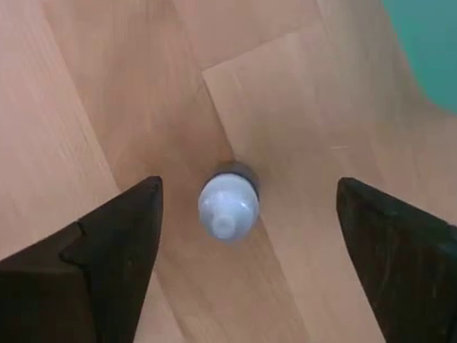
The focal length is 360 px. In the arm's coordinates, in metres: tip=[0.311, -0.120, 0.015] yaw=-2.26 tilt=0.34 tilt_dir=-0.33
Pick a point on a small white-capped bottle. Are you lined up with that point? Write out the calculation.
Small white-capped bottle: pixel (229, 204)
Spot straight below the gripper: (249, 204)
Offset right in the image: about -0.005 m
Offset up in the image: about 0.003 m
Image right, in the arm's axes = (cos(yaw), sin(yaw)) = (cos(-2.26), sin(-2.26)) = (-0.636, -0.772)
Image up, in the arm's axes = (-sin(yaw), cos(yaw)) = (0.772, -0.636)
Move = offset right * image right + offset up * image up = -0.005 * (-0.636, -0.772) + 0.003 * (0.772, -0.636) = (0.005, 0.002) m
Target = tip + move = (0.311, -0.120) + (0.005, 0.002) = (0.316, -0.118) m
Length of the move = sqrt(0.005^2 + 0.002^2) = 0.005 m
Lined up (within 0.02 m)? 0.005 < 0.02, so yes
